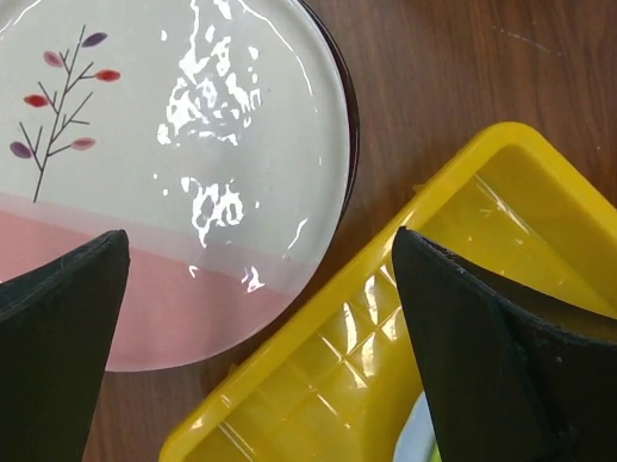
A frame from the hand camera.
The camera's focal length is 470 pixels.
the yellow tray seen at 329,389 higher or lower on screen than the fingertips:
lower
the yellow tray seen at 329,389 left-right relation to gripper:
right
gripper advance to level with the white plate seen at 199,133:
80 millimetres
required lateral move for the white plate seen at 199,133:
left
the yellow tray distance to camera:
277 millimetres
